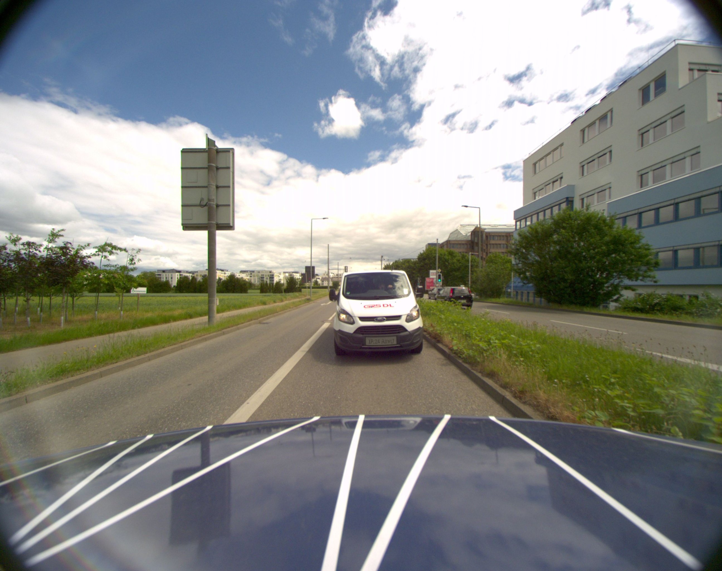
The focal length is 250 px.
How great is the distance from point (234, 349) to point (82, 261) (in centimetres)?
1550

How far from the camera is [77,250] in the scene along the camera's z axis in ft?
56.1

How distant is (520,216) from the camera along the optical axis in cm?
3820

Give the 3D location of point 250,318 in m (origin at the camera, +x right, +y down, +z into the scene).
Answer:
(-5.15, 1.37, 11.65)

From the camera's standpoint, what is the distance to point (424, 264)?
75184 millimetres

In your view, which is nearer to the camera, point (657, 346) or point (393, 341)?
point (393, 341)

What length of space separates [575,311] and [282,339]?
50.0 feet

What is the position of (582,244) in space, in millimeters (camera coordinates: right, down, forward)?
(14644, -2922, 16901)

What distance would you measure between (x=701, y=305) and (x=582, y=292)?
4897mm

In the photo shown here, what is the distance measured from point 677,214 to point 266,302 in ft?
130

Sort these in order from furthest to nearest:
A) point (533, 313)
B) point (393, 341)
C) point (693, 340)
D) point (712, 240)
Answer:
point (712, 240) > point (533, 313) > point (693, 340) > point (393, 341)

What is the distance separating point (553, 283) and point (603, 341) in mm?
10256

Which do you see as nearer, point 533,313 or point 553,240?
point 533,313

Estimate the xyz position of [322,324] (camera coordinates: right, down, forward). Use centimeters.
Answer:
(-179, 162, 1139)

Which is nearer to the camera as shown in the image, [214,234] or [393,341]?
[393,341]

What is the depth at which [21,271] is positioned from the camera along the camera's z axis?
47.1 feet

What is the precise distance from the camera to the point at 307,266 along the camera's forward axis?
31930mm

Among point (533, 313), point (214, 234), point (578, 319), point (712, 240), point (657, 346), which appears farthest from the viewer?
point (712, 240)

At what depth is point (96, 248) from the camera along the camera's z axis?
16.5m

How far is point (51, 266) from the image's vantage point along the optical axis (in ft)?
46.0

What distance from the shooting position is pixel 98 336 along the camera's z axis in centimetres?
1180

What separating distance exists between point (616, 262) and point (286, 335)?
653 inches

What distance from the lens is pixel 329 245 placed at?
55.9 metres
